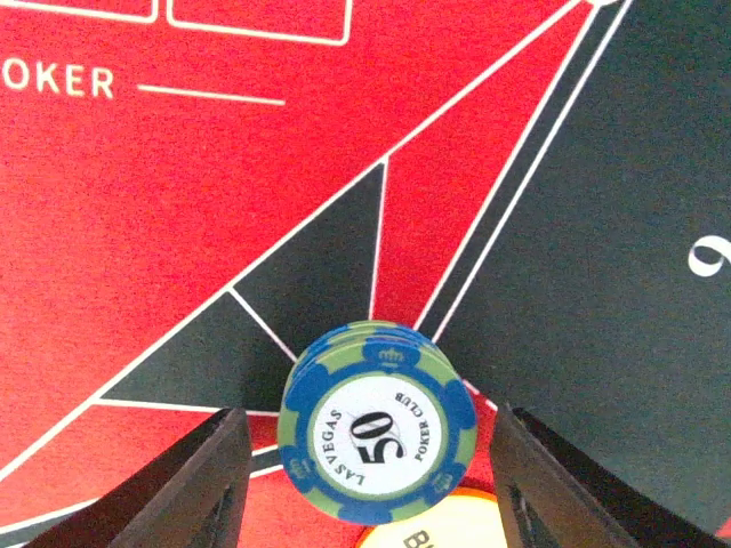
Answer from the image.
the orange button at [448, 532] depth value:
4 inches
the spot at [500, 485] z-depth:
3 inches
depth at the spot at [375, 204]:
4 inches
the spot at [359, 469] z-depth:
4 inches
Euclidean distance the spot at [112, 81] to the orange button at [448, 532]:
5 inches
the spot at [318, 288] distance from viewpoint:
4 inches
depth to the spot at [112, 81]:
3 inches
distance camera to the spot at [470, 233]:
4 inches
